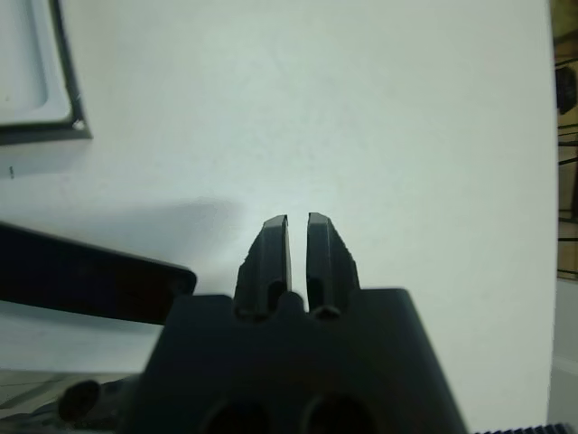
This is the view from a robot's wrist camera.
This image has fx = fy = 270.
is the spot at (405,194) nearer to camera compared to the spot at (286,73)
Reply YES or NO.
NO
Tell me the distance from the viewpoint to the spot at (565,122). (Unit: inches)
about 66.9 inches
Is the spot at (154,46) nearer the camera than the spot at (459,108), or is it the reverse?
the spot at (154,46)
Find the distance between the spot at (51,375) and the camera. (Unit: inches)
about 4.7 inches
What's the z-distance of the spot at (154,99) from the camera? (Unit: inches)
about 5.2 inches
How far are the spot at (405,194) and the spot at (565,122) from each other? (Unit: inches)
about 91.6 inches
